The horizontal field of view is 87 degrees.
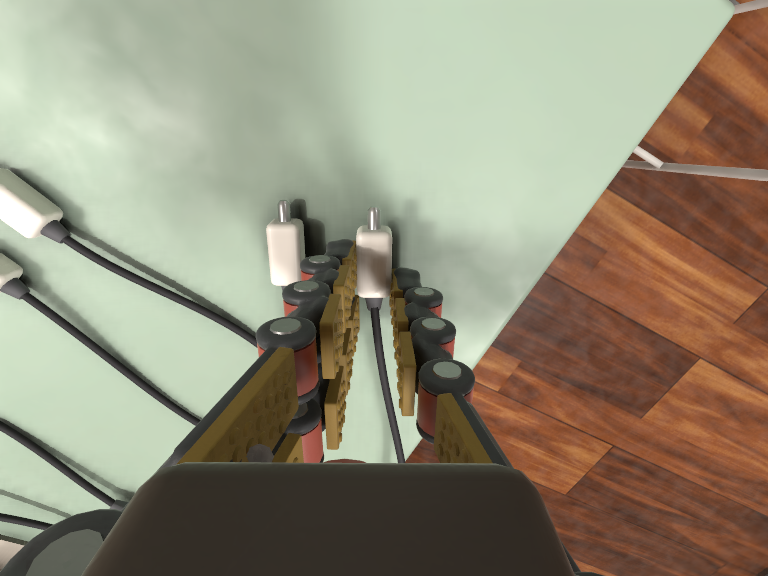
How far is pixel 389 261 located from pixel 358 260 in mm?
13

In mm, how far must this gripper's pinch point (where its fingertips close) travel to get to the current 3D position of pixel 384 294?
9

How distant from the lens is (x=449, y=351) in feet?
0.424

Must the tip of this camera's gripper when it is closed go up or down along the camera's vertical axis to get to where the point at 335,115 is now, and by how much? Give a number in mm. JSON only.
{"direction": "up", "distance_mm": 81}

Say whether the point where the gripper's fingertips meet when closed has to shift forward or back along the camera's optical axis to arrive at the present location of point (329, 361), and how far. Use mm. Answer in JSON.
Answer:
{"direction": "back", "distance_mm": 58}

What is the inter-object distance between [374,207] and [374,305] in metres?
0.044

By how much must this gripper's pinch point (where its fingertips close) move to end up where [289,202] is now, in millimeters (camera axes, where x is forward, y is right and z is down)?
(19, -40, -47)

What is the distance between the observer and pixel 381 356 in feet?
0.625

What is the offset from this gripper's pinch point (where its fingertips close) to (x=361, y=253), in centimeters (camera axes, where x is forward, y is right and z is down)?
(-0.1, -0.5, -2.1)

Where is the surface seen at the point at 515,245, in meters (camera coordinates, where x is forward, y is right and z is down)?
(0.197, 0.064, -0.021)

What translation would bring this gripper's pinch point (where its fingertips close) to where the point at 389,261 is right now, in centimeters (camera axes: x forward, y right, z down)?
(0.1, 0.7, -1.8)

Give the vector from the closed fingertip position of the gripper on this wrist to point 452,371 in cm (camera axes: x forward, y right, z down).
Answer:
(-6.2, 2.3, 1.5)

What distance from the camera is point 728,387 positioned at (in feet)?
3.972

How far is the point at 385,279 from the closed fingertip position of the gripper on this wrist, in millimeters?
12

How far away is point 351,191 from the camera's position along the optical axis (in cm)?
18.6

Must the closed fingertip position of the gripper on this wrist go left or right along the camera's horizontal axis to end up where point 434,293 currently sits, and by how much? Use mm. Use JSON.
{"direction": "right", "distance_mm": 24}

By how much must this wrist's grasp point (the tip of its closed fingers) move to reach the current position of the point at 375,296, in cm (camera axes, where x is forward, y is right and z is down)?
(0.7, 0.1, -0.3)

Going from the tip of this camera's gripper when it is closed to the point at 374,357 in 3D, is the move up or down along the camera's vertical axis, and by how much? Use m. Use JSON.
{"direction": "down", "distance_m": 0.031}

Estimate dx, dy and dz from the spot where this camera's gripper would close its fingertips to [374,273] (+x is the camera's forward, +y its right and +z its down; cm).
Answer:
(0.2, 0.0, -1.3)
